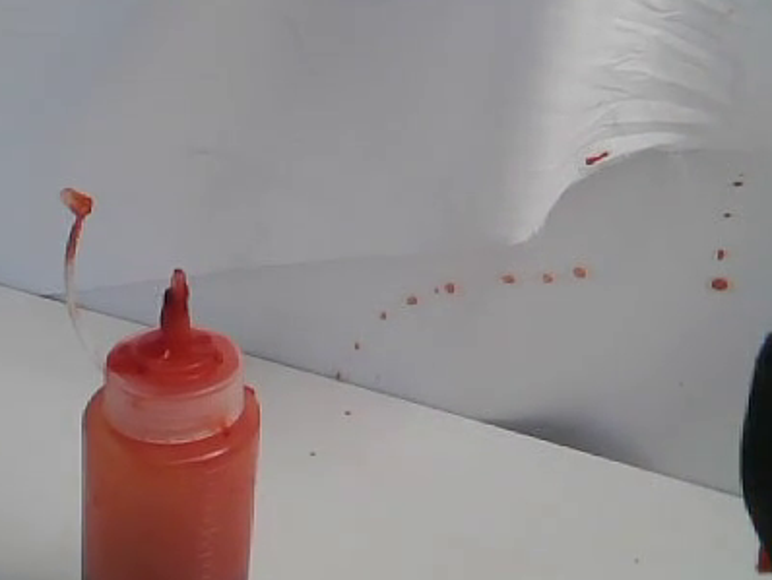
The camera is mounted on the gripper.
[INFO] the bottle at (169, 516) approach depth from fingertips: 20 centimeters
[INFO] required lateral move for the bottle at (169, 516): left
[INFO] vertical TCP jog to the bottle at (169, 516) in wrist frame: down: 17 centimeters
